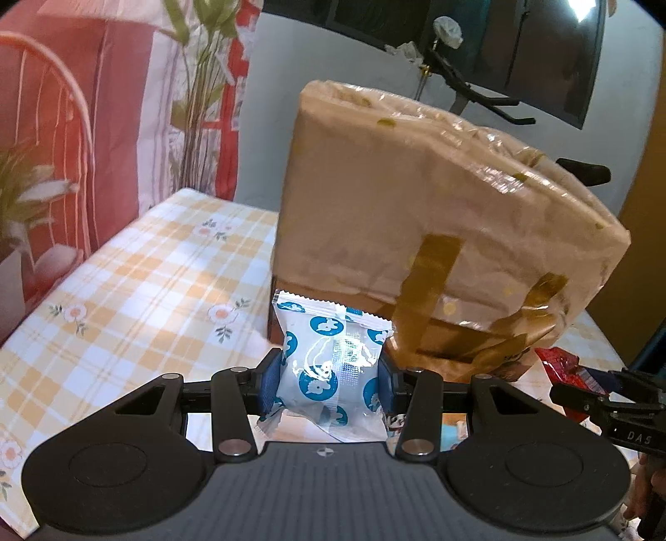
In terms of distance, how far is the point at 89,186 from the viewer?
0.324 m

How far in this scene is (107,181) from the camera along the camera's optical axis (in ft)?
1.179

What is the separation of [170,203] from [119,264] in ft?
0.646

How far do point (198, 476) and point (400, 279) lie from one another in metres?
0.199

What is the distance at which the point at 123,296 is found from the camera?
289 millimetres

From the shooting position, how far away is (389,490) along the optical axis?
0.048 m

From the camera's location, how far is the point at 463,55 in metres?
1.301

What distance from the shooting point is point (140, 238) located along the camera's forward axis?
382 mm

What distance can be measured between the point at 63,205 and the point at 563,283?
0.553 metres

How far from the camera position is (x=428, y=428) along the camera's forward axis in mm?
65

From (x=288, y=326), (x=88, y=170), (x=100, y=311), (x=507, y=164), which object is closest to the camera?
(x=288, y=326)

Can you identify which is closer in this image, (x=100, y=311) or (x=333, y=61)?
(x=100, y=311)

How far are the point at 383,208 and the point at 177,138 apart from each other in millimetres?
501

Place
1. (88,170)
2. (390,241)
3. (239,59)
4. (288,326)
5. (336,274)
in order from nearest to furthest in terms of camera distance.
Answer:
1. (288,326)
2. (390,241)
3. (336,274)
4. (88,170)
5. (239,59)

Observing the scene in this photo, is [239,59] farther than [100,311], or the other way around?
[239,59]

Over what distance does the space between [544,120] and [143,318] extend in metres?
1.615

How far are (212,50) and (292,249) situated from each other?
1.784 ft

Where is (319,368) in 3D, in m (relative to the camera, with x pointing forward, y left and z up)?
(0.125, 0.002, -0.035)

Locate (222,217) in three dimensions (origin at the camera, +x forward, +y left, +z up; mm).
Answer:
(477, 163, 106)

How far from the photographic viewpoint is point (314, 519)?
0.040 metres

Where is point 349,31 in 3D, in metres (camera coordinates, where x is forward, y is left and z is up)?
(1.092, -0.118, 1.164)

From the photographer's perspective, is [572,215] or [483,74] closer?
[572,215]

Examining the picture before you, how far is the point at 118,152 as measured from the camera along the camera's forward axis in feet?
1.184
